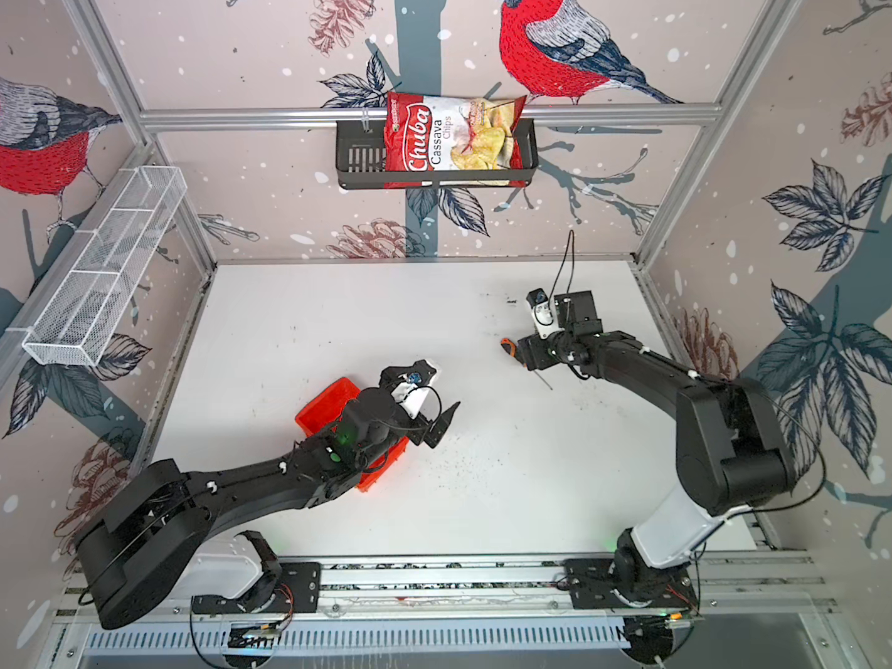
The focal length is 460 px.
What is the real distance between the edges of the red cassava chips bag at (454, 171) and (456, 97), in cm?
13.5
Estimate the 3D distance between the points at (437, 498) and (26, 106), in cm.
93.4
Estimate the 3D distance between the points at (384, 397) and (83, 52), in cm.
81.6
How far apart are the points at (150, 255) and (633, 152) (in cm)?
103.5
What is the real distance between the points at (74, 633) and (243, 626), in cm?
26.2
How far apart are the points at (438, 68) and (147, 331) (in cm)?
83.0
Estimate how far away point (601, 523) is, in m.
0.817
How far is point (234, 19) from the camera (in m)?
0.830
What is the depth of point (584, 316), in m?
0.761
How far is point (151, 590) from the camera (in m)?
0.423
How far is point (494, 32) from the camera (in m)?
0.856
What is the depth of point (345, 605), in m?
0.735
